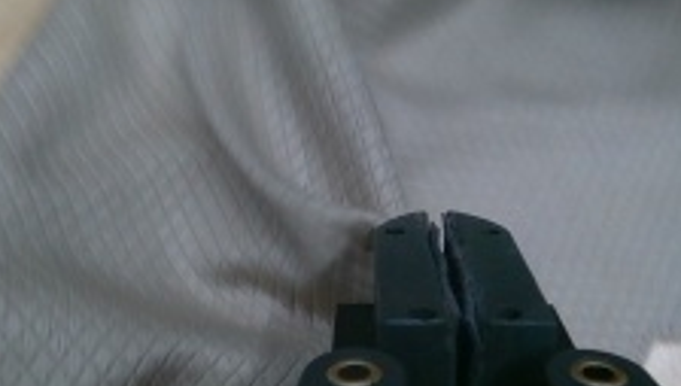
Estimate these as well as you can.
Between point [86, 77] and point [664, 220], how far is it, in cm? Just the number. 12
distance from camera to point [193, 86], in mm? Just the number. 126
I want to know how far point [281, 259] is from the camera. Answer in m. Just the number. 0.11
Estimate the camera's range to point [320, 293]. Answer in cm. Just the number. 11
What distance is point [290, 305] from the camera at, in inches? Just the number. 4
